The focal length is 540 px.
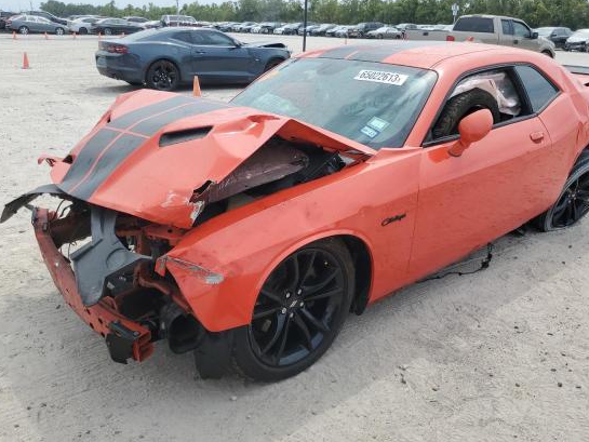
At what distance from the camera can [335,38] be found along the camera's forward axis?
172 ft

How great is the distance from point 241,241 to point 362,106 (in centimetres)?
134

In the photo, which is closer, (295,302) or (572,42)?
(295,302)

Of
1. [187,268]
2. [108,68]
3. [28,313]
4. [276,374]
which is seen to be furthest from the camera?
[108,68]

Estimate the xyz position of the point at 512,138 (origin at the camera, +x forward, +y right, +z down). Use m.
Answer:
(3.50, 1.43, -0.54)

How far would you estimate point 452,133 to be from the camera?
3.20 meters

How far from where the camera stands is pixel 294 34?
198 feet

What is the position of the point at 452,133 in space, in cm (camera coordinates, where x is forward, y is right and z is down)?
(320, 94, -52)

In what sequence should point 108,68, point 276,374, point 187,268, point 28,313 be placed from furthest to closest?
point 108,68
point 28,313
point 276,374
point 187,268

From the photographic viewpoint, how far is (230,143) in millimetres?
2486

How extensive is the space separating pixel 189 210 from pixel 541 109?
2.81 m

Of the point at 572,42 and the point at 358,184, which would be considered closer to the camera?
the point at 358,184

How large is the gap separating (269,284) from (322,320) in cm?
42

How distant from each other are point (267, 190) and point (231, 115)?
1.38ft

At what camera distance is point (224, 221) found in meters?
2.44

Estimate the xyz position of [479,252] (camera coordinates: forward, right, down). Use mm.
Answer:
(4223, 1450, 246)

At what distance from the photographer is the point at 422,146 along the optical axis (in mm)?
3015

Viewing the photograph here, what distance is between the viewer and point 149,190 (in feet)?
7.86

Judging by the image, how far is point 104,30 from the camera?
128 feet

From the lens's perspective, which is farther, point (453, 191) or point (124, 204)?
point (453, 191)

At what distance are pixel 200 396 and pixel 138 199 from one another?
100 cm

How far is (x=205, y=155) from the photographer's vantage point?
246 cm

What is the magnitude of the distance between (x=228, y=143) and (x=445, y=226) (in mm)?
1429
